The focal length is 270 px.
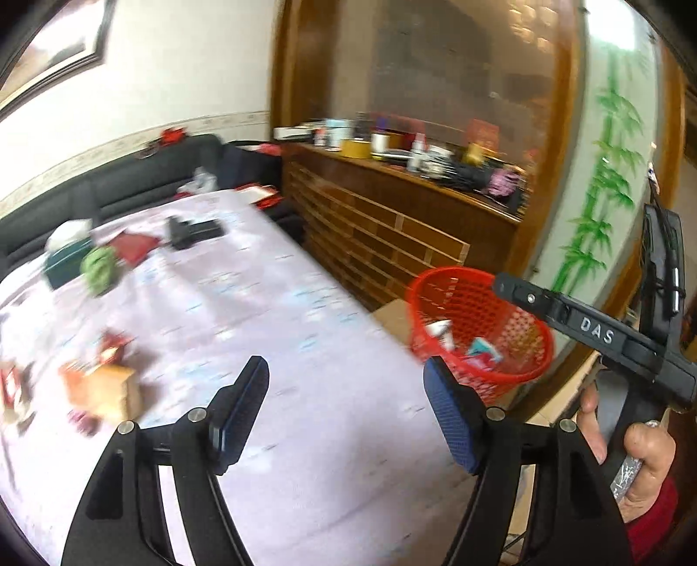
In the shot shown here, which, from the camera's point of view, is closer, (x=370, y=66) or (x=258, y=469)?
(x=258, y=469)

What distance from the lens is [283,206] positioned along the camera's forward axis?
115.2cm

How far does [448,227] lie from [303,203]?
2.368 feet

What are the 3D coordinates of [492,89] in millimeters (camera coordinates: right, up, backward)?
(388, 537, -486)

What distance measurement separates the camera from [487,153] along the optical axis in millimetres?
587

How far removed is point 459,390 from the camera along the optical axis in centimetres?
8.6

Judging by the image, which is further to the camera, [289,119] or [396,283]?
[289,119]

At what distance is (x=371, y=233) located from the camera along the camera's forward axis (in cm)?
81.8

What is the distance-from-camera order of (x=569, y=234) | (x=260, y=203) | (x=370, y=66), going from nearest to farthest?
(x=569, y=234)
(x=370, y=66)
(x=260, y=203)

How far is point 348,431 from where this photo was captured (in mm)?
212

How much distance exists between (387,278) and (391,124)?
1.835ft

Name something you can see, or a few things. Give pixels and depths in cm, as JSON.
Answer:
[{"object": "counter", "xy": [262, 314], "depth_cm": 31.9}]

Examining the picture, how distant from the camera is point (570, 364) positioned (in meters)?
0.436

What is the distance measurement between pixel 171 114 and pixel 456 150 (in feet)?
5.273

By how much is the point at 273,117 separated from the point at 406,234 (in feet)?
3.851

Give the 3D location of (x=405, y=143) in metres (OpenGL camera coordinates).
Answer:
(0.200, 0.501, -0.806)

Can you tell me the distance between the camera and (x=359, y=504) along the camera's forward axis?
0.520ft

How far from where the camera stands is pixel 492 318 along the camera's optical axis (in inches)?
15.12
